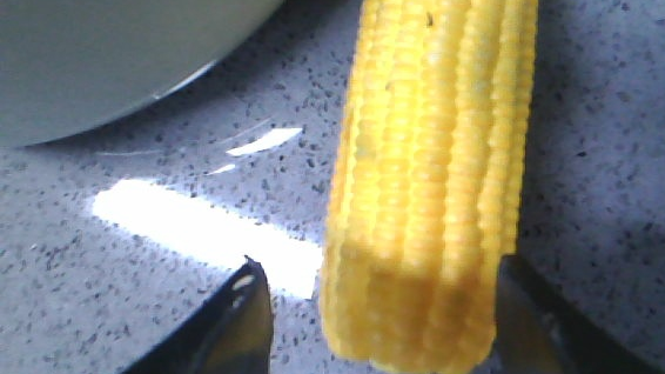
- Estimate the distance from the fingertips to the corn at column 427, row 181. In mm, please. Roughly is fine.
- 29 millimetres
